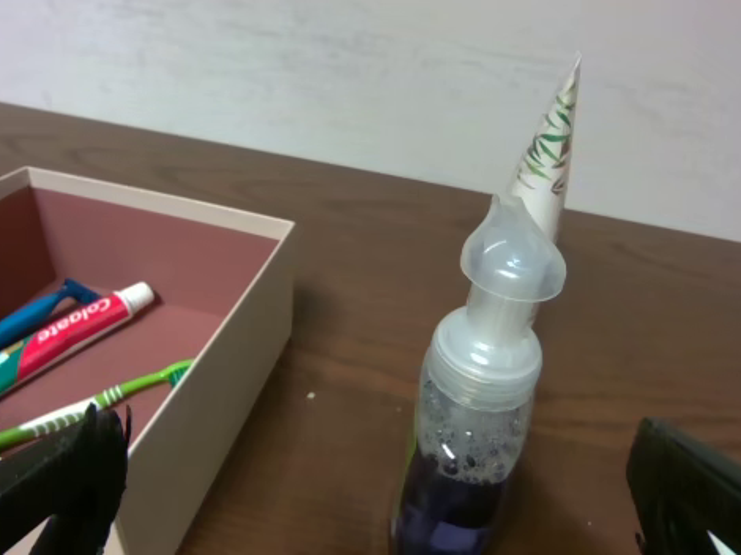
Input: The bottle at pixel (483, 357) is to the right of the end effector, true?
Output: yes
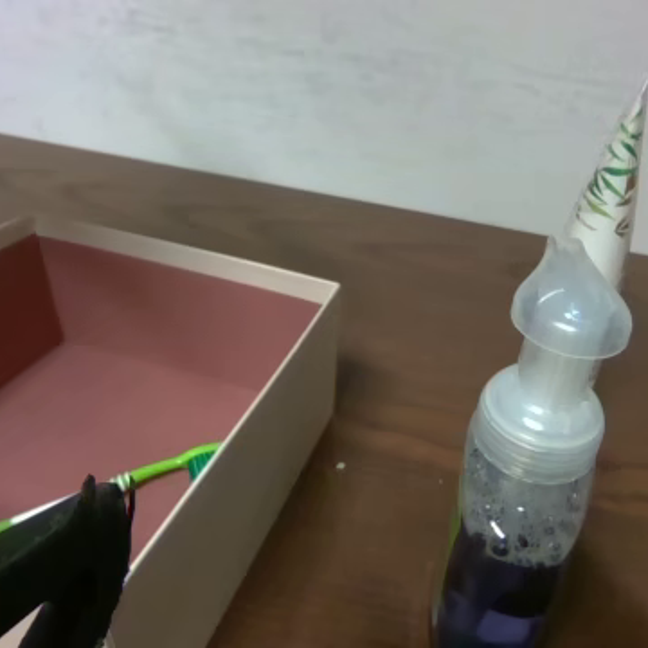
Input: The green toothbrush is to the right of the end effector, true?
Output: no
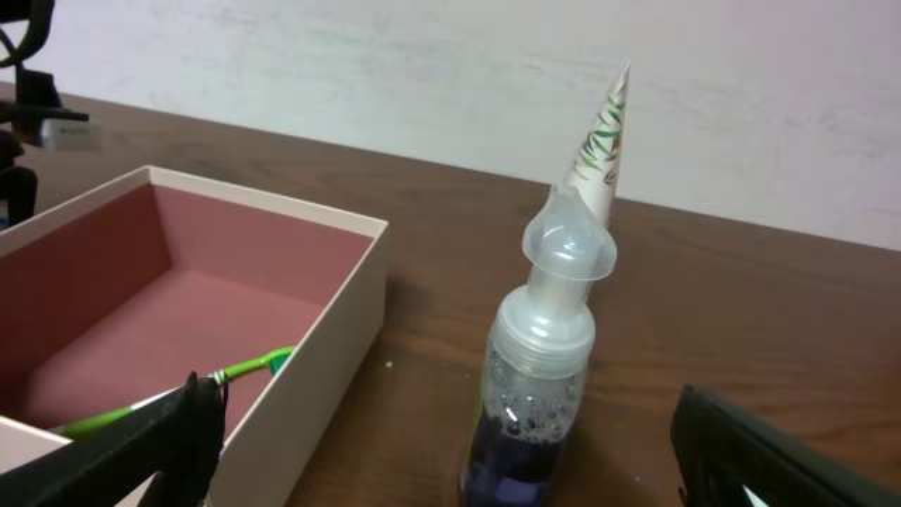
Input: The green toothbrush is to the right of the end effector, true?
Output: no
